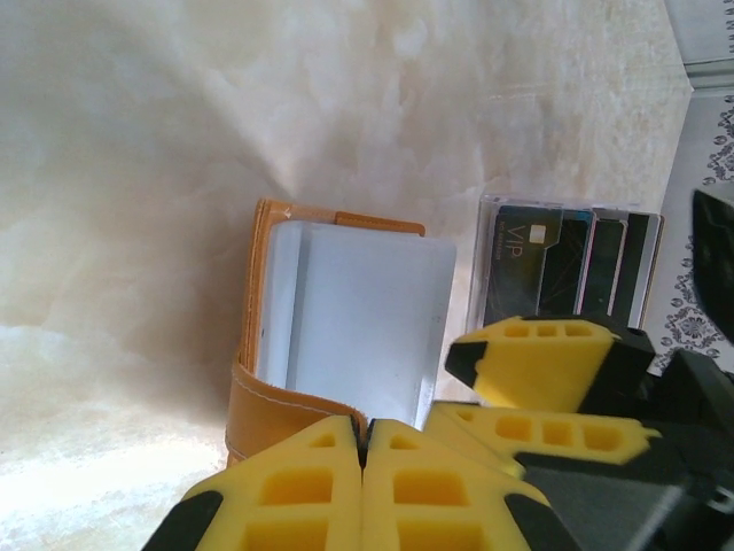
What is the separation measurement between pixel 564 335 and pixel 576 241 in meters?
0.12

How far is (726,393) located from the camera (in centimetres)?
14.1

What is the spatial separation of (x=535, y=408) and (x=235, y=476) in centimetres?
15.2

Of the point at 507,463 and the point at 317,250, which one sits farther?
the point at 317,250

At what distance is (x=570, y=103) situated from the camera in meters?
0.35

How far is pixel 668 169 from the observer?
0.62 meters

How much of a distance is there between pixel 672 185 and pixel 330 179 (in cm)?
68.0

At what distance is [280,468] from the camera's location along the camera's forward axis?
0.07m

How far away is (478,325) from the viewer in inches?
12.03

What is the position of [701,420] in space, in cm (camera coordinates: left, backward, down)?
(-10.4, -13.6, 4.3)

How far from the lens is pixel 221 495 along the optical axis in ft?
0.20

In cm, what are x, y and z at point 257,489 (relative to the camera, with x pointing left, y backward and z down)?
(1.5, -6.5, 3.0)

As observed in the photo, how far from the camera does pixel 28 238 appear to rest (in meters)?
0.12

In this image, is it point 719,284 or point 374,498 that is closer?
point 374,498

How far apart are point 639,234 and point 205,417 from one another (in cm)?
28.8

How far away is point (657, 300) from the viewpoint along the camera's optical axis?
2.190ft

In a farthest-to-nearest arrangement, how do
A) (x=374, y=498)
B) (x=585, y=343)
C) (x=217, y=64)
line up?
(x=585, y=343) → (x=217, y=64) → (x=374, y=498)
